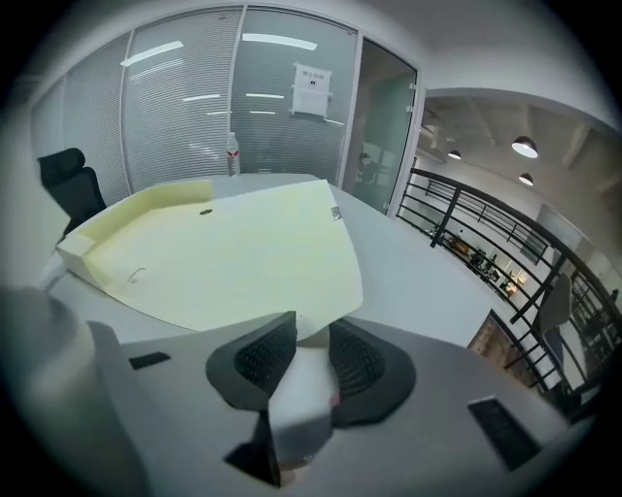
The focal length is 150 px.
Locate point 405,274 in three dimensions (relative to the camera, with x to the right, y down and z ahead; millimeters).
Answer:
(137, 42, 189)

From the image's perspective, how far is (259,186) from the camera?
51.7 centimetres

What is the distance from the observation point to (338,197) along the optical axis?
48.7 centimetres

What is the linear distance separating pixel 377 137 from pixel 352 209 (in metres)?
1.646

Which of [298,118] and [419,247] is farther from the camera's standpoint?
[298,118]

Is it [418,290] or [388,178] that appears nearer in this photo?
[418,290]

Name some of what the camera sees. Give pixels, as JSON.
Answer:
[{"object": "black chair", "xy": [67, 180]}, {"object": "folder", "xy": [224, 252]}]

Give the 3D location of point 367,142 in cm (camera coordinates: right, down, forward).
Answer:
(63.5, -116.6, 139.5)

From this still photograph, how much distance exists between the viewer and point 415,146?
1.464 metres

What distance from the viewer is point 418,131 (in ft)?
4.430

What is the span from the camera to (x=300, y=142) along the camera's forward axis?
1177mm

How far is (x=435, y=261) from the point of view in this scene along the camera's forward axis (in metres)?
0.226

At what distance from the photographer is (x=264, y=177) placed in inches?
27.50

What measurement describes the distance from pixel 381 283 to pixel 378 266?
0.113 feet

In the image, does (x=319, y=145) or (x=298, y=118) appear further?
(x=319, y=145)

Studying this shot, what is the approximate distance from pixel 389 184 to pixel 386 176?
0.149 meters

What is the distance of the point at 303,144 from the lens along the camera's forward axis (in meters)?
1.195

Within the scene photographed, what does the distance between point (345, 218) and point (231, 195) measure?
340mm
